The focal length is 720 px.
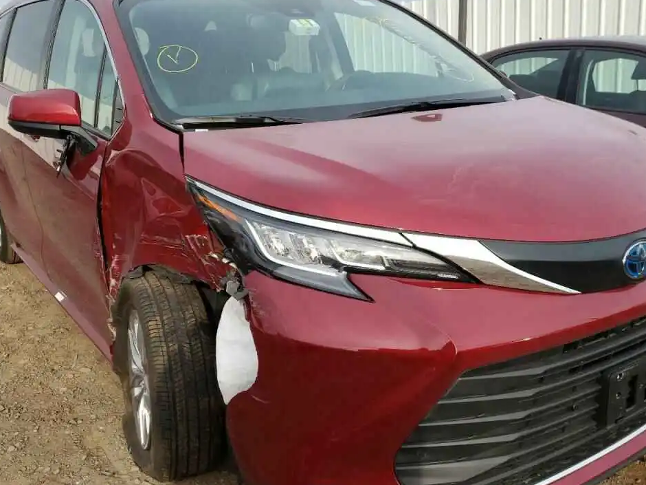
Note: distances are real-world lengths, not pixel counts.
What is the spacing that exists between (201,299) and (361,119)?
771 millimetres

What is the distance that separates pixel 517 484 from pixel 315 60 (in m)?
1.79

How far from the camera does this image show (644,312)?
5.77ft

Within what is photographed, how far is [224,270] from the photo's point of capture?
1844 mm

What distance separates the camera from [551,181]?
184cm

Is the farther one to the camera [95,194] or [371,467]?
[95,194]

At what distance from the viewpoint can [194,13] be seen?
9.03 feet

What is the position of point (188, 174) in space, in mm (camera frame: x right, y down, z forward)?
(-368, -186, 1973)

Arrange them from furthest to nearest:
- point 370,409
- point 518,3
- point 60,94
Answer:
1. point 518,3
2. point 60,94
3. point 370,409

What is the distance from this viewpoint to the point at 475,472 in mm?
1656

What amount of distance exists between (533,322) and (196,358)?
100 centimetres

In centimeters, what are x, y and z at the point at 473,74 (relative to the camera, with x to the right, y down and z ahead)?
(63, -70, 301)

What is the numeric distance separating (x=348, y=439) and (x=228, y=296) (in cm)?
52

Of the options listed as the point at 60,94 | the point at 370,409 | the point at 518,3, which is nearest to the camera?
the point at 370,409

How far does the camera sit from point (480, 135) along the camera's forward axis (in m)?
2.14

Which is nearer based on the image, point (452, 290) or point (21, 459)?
point (452, 290)

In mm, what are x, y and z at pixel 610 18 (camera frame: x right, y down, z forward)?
(3478, -2698, 8759)

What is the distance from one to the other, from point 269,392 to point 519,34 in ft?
30.6

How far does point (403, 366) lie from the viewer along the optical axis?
5.06 feet

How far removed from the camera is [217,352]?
187cm

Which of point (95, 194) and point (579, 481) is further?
point (95, 194)

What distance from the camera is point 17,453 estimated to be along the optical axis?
8.88 feet

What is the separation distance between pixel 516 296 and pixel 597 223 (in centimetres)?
31
